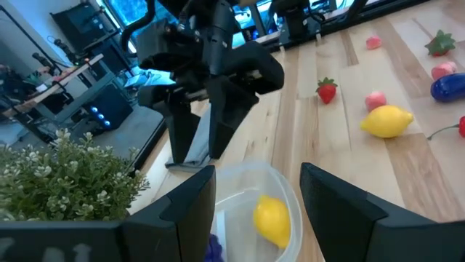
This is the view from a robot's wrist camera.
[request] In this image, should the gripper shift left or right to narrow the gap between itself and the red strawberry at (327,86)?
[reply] Right
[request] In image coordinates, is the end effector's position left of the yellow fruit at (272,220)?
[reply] Yes
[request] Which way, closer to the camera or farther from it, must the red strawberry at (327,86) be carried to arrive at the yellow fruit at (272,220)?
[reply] Closer
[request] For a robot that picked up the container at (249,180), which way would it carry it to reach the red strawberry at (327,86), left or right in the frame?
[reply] Right
